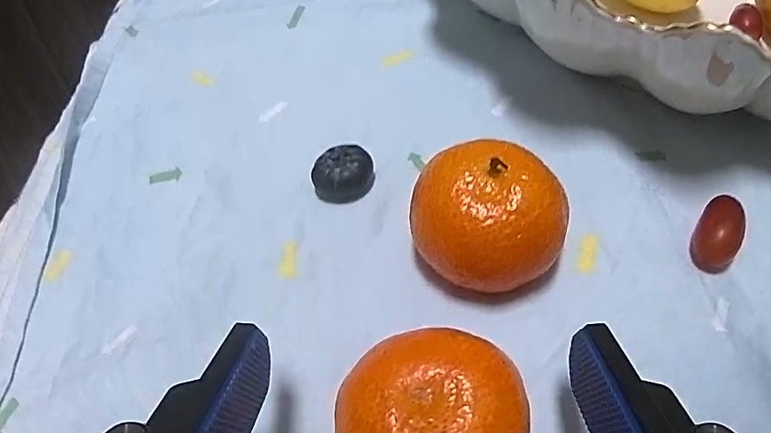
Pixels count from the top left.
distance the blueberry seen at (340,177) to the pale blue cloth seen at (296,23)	12 cm.
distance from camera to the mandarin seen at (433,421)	10 cm.
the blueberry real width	2 cm.
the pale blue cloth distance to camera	26 cm.
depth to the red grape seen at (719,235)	15 cm.
